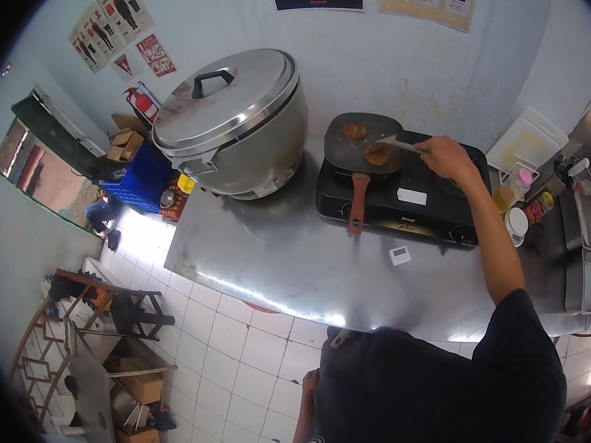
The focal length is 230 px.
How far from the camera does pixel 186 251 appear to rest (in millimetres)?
837

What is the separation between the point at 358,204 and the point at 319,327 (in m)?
1.090

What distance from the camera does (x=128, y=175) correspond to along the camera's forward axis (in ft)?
4.843

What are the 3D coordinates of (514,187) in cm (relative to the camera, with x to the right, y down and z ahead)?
(72.2, -11.3, 48.0)

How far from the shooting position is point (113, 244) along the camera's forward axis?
88.67 inches

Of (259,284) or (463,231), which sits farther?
(259,284)

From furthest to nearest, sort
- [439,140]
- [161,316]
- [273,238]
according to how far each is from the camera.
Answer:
[161,316], [273,238], [439,140]

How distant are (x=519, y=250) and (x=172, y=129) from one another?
119.9cm

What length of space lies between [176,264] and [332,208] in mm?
656

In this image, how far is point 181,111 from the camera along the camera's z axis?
507 mm

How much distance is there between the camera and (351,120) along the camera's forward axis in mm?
673

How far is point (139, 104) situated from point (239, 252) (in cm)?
129.8

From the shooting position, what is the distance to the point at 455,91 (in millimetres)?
622

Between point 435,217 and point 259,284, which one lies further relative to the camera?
point 259,284

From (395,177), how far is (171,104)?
736mm

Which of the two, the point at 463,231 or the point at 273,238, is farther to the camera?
the point at 273,238

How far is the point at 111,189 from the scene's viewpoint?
63.28 inches

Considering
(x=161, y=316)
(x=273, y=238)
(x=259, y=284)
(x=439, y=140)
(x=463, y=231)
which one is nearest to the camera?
(x=439, y=140)

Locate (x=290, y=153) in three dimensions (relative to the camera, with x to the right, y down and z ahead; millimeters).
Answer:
(-16, -210, 679)

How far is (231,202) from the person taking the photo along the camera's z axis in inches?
36.59

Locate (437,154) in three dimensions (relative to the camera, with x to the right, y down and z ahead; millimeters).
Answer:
(253, -123, 337)

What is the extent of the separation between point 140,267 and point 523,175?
299.0 cm

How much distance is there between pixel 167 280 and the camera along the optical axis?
5.986 ft
